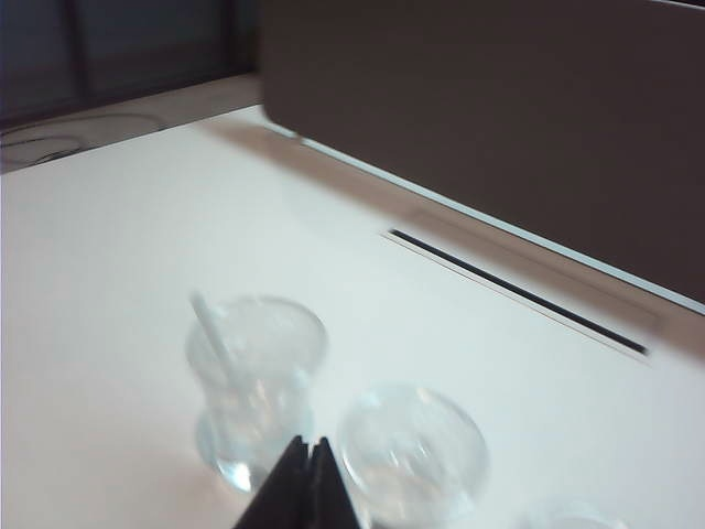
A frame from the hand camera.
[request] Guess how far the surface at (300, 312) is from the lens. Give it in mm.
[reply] 364 millimeters
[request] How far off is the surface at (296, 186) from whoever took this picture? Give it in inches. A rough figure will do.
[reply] 33 inches
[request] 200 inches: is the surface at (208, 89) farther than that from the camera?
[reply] no
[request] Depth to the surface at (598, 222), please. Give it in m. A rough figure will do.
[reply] 0.69 meters
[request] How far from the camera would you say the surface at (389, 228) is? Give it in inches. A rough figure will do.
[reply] 30 inches
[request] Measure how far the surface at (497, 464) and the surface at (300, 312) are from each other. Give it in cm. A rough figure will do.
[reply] 24 centimeters
